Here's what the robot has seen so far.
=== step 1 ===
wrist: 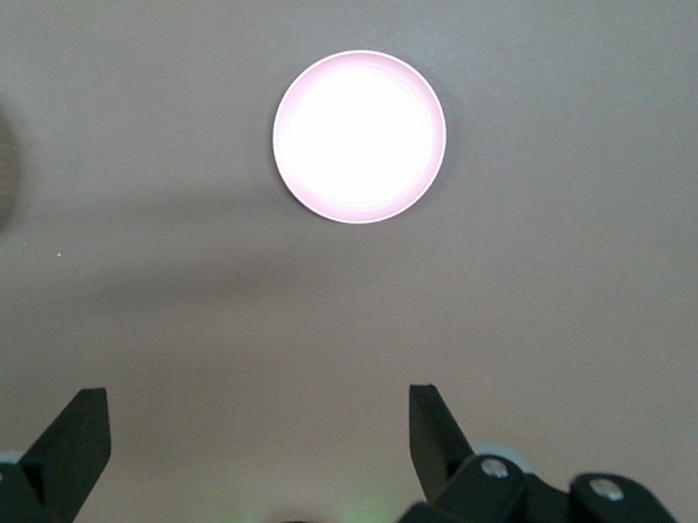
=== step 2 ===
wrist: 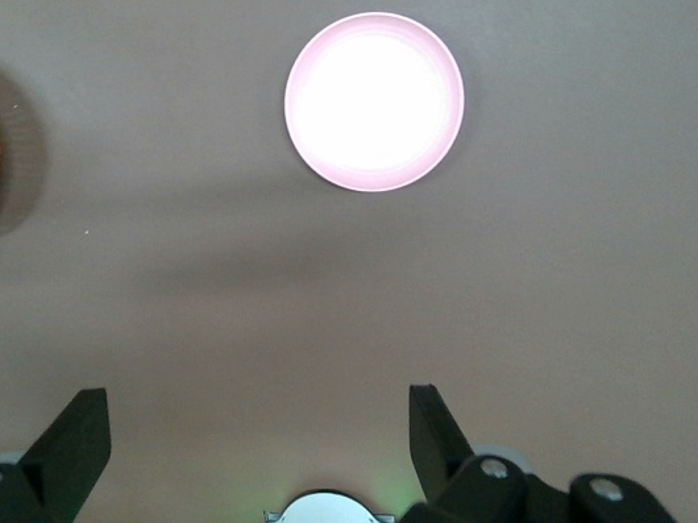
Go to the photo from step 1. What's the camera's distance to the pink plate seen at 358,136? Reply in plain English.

The distance between the lens and the pink plate seen at 358,136 is 59.2 centimeters.

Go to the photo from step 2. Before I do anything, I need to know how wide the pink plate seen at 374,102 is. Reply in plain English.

The width of the pink plate seen at 374,102 is 19.9 centimeters.

